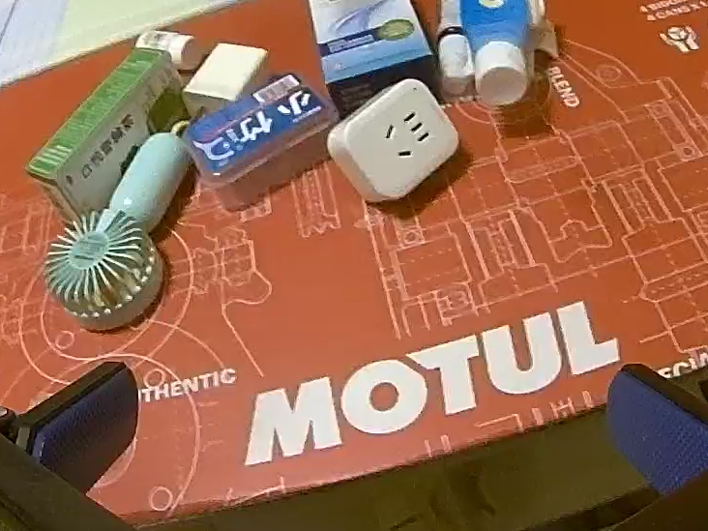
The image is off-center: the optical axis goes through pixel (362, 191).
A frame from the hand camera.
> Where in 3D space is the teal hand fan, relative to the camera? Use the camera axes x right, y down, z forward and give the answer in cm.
(-14.0, 3.3, 36.7)
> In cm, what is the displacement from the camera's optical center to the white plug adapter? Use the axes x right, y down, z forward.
(1.1, -3.1, 37.8)
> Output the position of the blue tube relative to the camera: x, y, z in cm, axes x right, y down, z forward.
(7.4, -11.3, 42.9)
